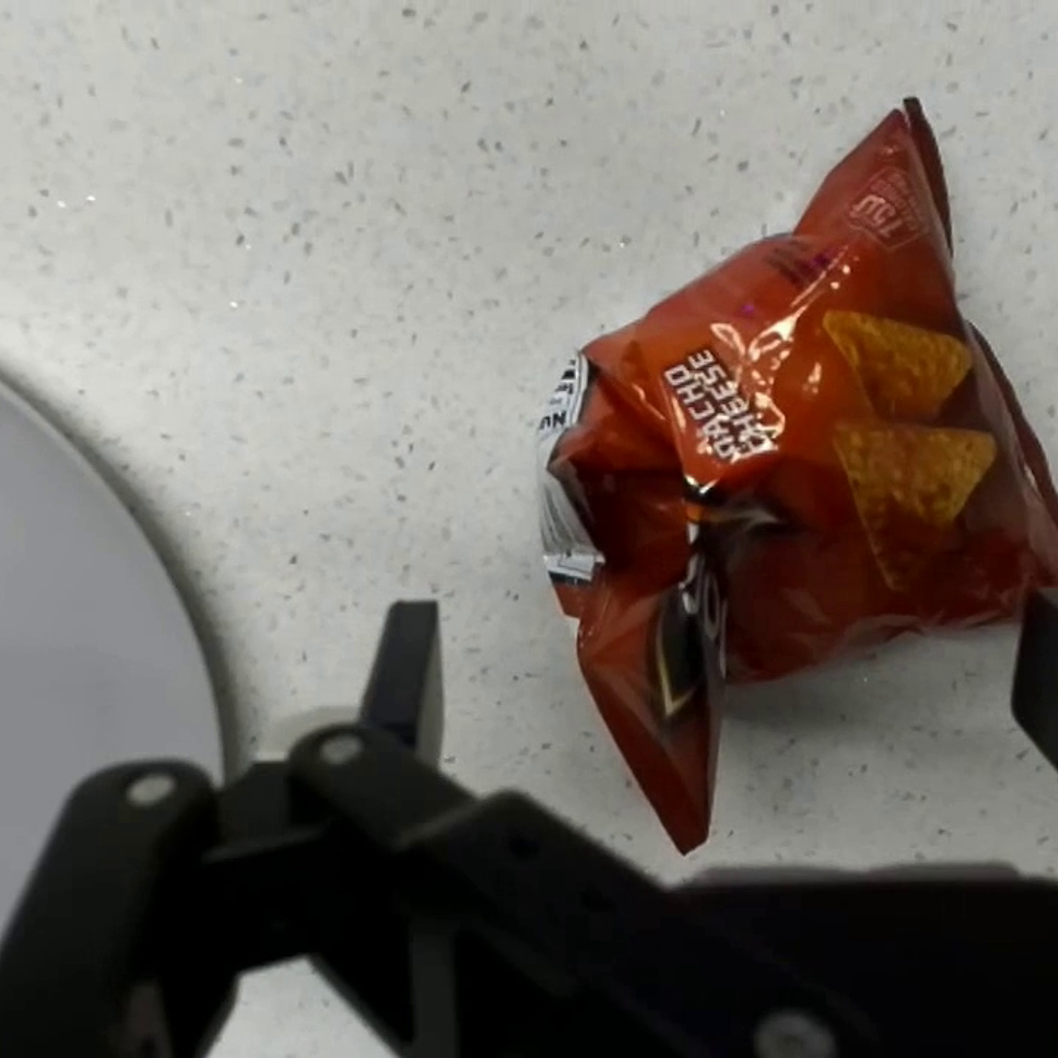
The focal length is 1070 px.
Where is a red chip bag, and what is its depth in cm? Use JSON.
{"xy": [829, 443], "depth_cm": 22.4}
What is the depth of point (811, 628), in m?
0.260
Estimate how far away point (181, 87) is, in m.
0.255
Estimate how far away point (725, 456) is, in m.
0.221
